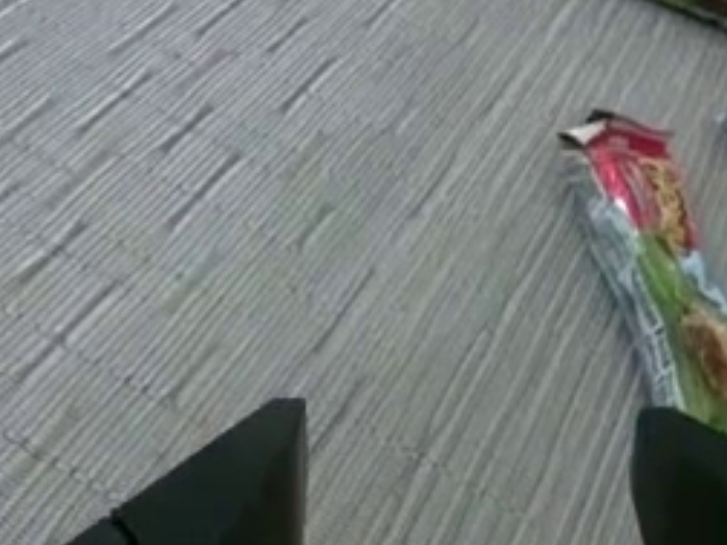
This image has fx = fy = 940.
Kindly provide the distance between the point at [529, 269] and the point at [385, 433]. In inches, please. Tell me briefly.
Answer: Best guess: 2.9 inches.
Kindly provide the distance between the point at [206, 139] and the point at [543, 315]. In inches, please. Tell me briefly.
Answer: Best guess: 4.4 inches.
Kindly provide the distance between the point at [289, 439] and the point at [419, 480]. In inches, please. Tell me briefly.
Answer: Best guess: 5.4 inches.
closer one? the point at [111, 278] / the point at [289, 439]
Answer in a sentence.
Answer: I'd say the point at [289, 439].
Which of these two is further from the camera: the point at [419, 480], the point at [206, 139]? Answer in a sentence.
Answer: The point at [206, 139] sits farther back.
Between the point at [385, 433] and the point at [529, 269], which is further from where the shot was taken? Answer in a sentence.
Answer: The point at [529, 269] is further.
